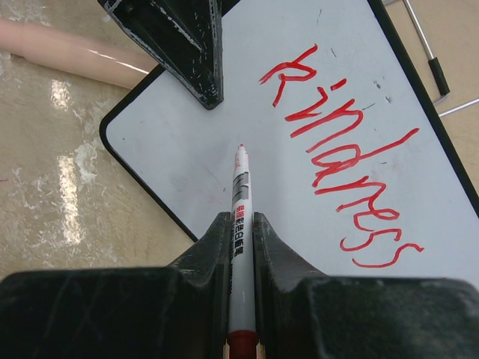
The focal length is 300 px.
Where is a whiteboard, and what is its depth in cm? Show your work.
Pixel: (416, 228)
Edge pixels: (107, 116), (451, 146)
Apparent span = sqrt((451 - 107)^2 + (146 - 116)^2) = 345 px
Physical span ≈ 23.6 cm
Distance = focal length * physical span / apparent span = 300 * 23.6 / 345 = 20.5 cm
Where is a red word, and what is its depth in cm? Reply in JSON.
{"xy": [345, 112], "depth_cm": 18.6}
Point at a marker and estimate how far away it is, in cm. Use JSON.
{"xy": [243, 338], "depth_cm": 8.7}
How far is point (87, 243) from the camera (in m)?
0.26
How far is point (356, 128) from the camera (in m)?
0.19
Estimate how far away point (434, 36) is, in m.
0.41
